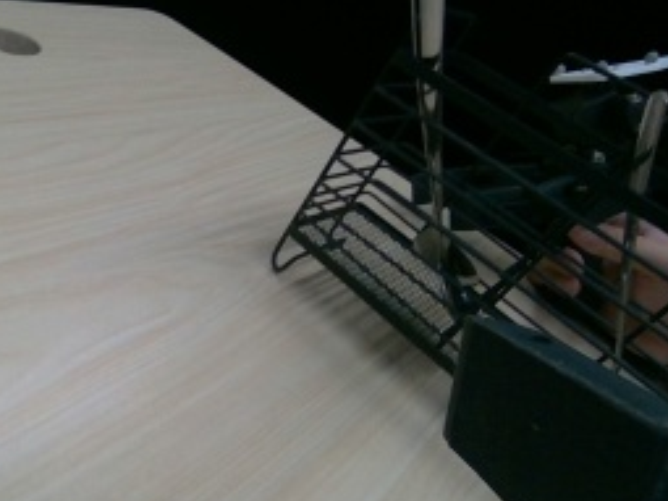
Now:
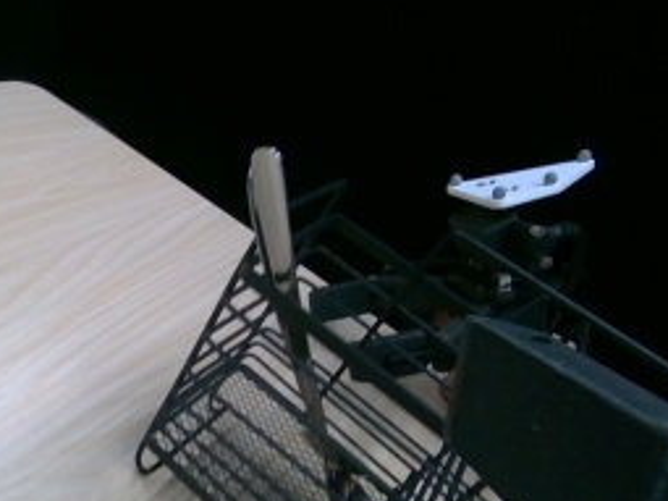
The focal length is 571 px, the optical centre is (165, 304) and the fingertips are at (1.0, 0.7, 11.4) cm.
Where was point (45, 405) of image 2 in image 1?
[197, 217]
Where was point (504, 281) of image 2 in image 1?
[597, 155]
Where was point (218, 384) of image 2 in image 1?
[337, 215]
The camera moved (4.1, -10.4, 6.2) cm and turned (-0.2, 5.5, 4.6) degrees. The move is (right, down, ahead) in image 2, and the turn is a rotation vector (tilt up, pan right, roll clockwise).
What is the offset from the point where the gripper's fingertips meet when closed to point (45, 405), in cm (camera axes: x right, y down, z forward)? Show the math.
Same point in image 1: (197, 217)
Lens distortion: small
With the camera's turn undone = (197, 217) rotated by (0.2, -5.5, -4.6) degrees = (135, 215)
Shift in y = 215 − 405 = -190 px
Pixels from centre = 215 − 304 = -89 px
Depth = (focal length × move down − pixels from centre × move ahead) ÷ shift = (571 × (-10.4) − (-89) × 6.2) ÷ (-190) = (-5938.4 − (-551.8)) ÷ (-190) = -5386.6 ÷ (-190) = 28.4 cm
Right of the camera = (x − centre x) × depth ÷ focal length = (45 − 165) × 28.4 ÷ 571 = -6.0 cm
Down from the camera = (y − centre y) × depth ÷ focal length = (405 − 304) × 28.4 ÷ 571 = 5.0 cm
Offset = (right, down, depth) − fingertips = (-6.0, 5.0, 28.4) − (1.0, 0.7, 11.4) = (-7.0, 4.3, 17.0) cm
Between the fingers? no
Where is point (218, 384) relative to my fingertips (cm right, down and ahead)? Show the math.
Same point in image 1: (337, 215)
Lens distortion: small
With the camera's turn undone = (337, 215) rotated by (0.2, -5.5, -4.6) degrees = (271, 204)
Shift in y = 204 − 384 = -180 px
Pixels from centre = 204 − 304 = -100 px
Depth = (focal length × move down − pixels from centre × move ahead) ÷ shift = (571 × (-10.4) − (-100) × 6.2) ÷ (-180) = (-5938.4 − (-620)) ÷ (-180) = -5318.4 ÷ (-180) = 29.5 cm
Right of the camera = (x − centre x) × depth ÷ focal length = (218 − 165) × 29.5 ÷ 571 = 2.7 cm
Down from the camera = (y − centre y) × depth ÷ focal length = (384 − 304) × 29.5 ÷ 571 = 4.1 cm
Offset = (right, down, depth) − fingertips = (2.7, 4.1, 29.5) − (1.0, 0.7, 11.4) = (1.7, 3.4, 18.1) cm
Between the fingers? no
